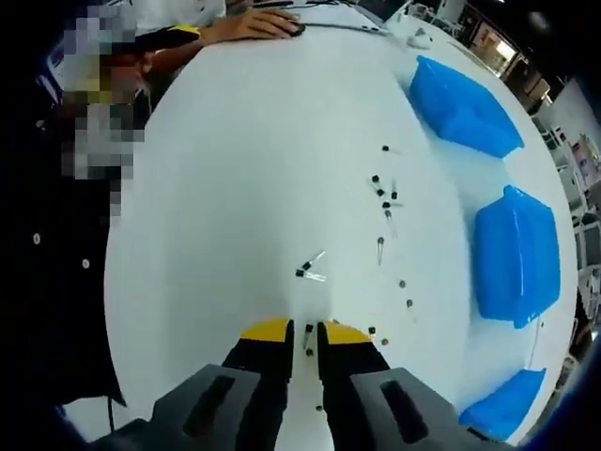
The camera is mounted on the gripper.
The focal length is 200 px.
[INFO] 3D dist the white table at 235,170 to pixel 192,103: 13.7 cm.
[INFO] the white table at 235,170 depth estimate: 15.2 cm.
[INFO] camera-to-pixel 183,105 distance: 18.2 cm.
